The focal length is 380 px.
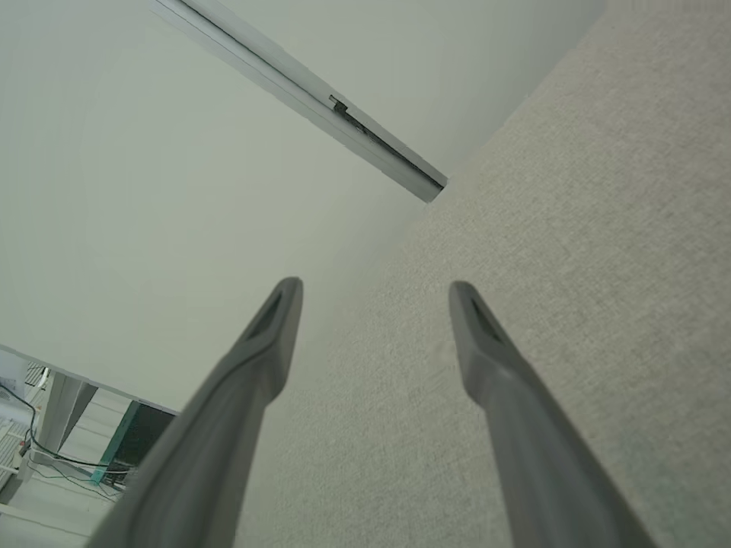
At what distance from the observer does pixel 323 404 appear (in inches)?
14.18

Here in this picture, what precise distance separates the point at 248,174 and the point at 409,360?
1.828 ft

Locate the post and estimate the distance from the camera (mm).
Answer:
[305,91], 620 mm

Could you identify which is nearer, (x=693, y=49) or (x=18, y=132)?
(x=693, y=49)

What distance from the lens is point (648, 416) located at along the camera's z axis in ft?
0.433

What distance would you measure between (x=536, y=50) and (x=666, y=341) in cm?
58.0

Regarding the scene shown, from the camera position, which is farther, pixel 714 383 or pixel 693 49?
pixel 693 49

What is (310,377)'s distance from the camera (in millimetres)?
428

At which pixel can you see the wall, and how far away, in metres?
[85, 191], 0.736 metres

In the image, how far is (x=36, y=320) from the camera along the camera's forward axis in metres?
0.941

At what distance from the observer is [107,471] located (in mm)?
1566

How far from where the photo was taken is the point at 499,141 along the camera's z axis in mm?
349

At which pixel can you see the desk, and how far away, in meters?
[655, 266], 0.155 meters

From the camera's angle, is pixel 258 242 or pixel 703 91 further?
pixel 258 242

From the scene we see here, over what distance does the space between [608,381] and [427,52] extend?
57.2cm

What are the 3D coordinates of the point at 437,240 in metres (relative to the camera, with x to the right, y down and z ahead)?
(0.066, -0.031, 0.338)

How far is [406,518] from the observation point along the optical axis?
0.204m

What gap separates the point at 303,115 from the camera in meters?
0.637

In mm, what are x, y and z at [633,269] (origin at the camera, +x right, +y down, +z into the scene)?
(122, -2, 162)

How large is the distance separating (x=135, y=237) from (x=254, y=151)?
339 mm
